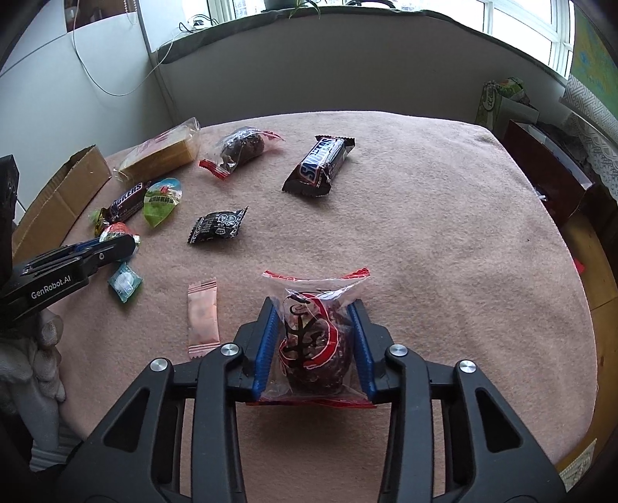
<question>Does the point at 252,342 appear deeper in the image than the point at 466,173?
a: No
b: Yes</question>
<answer>a</answer>
<question>Which is nearest the camera out of the point at 142,122 and the point at 120,186?
a: the point at 142,122
b: the point at 120,186</question>
<answer>b</answer>
<question>How distant is the point at 142,122 from the point at 431,94?
a: 1536 millimetres
b: 936 millimetres</question>
<answer>b</answer>
<question>What's the range from the camera to the point at 327,44?
a: 319 millimetres
b: 493 millimetres</question>
<answer>b</answer>
<question>Is the point at 431,94 more than 900 millimetres from where the picture was taken?
a: No
b: Yes</question>
<answer>a</answer>
<question>distance camera the point at 332,250
a: 559 millimetres
b: 153 millimetres
c: 1069 millimetres
d: 293 millimetres</question>
<answer>b</answer>
<question>What distance is there between the point at 327,44 and the point at 332,250?
a: 662 millimetres
b: 383 millimetres</question>
<answer>a</answer>
<question>Estimate the real-world distance between the point at 120,186 and the point at 252,342.
a: 463 millimetres
b: 217 millimetres
c: 317 millimetres</question>
<answer>c</answer>
